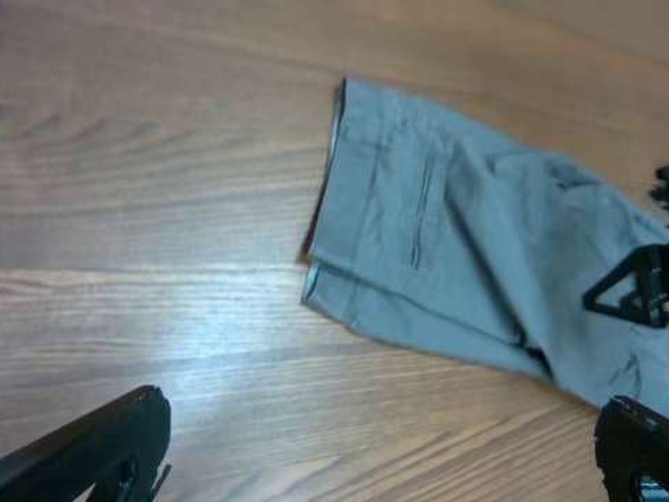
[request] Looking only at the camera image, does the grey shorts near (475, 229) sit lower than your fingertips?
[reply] No.
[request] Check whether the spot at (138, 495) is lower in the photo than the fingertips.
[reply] Yes.
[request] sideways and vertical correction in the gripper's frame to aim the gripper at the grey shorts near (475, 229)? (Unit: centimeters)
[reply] Right: 9.6cm / down: 11.9cm.
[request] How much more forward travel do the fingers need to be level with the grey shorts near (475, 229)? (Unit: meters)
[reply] 0.376m.
